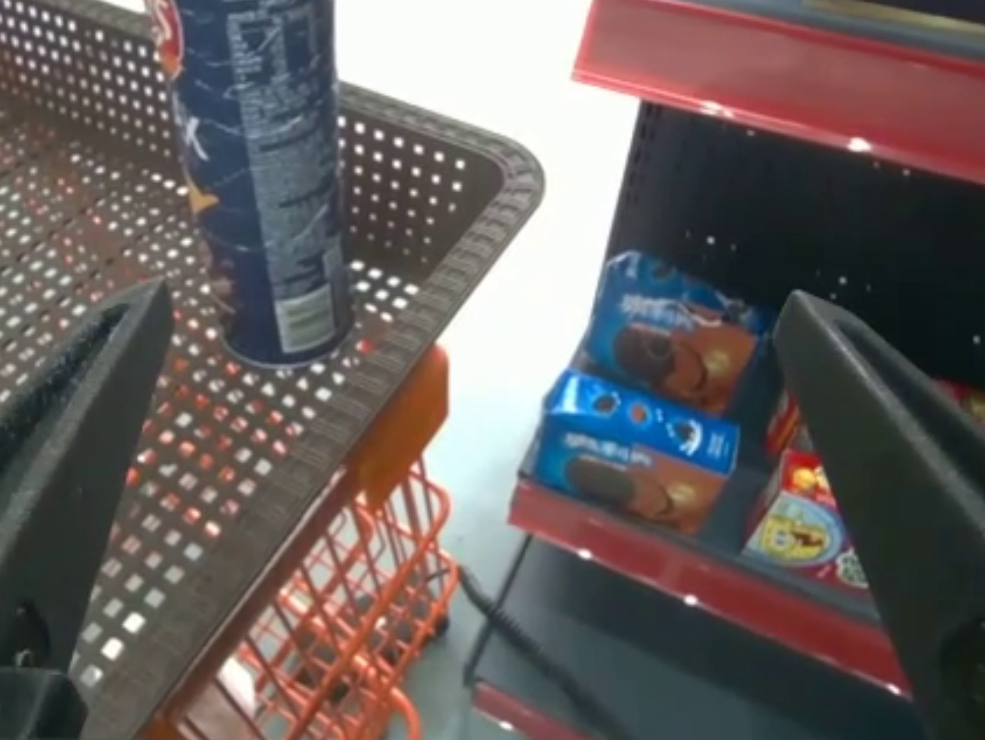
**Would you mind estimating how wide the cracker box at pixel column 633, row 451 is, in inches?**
About 5.5 in.

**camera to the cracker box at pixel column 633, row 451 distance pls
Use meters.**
About 0.580 m.

